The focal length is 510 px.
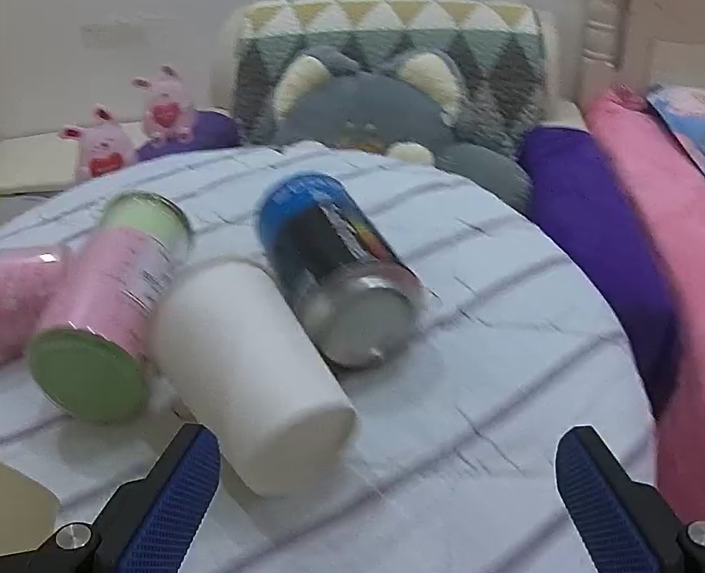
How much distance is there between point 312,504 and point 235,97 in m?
1.027

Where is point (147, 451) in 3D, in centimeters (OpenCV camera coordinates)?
(-9.9, 7.8, 22.2)

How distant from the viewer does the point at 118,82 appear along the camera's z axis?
1329 millimetres

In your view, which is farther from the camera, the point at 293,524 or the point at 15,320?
the point at 15,320

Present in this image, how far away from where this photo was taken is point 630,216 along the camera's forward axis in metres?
0.652

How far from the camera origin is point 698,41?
0.894m

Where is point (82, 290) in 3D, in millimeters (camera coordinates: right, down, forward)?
(-131, 1, 224)

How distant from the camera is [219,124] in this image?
1.012m

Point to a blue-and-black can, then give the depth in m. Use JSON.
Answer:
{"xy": [338, 262], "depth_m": 0.233}

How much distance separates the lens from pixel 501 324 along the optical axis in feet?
0.906

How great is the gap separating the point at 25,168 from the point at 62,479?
4.543ft

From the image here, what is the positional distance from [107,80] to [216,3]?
445 mm

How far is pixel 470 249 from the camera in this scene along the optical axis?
13.26 inches

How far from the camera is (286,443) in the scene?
0.579 feet

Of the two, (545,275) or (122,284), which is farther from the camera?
(545,275)

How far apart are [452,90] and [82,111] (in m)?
1.192

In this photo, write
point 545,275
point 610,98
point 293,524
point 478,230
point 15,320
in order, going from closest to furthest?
point 293,524, point 15,320, point 545,275, point 478,230, point 610,98

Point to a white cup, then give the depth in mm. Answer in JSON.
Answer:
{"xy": [255, 370], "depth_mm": 186}

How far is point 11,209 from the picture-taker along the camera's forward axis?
3.461ft
